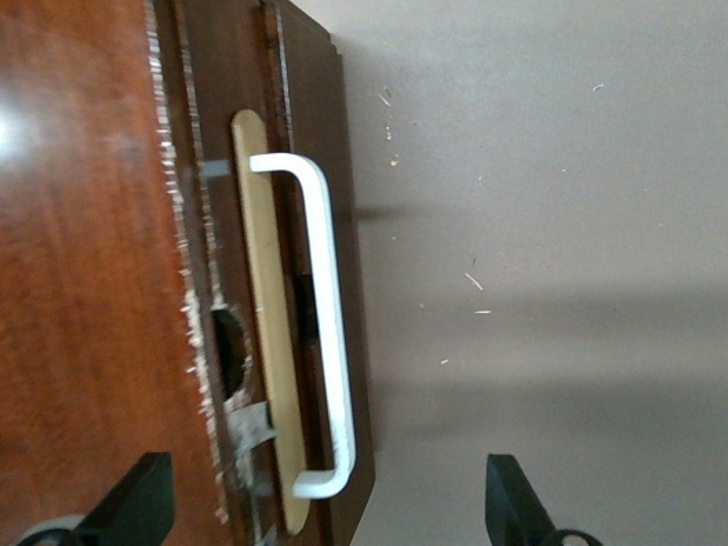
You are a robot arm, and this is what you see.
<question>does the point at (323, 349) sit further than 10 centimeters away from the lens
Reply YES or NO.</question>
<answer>YES</answer>
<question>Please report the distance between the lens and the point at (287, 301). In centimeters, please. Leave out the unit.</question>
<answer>25.9</answer>
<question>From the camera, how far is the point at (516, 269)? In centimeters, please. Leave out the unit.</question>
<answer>37.3</answer>
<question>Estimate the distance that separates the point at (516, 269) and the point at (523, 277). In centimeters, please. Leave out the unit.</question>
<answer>0.7</answer>
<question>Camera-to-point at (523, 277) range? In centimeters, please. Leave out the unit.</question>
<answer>37.3</answer>
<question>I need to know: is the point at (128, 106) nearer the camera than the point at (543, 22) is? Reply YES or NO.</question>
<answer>YES</answer>
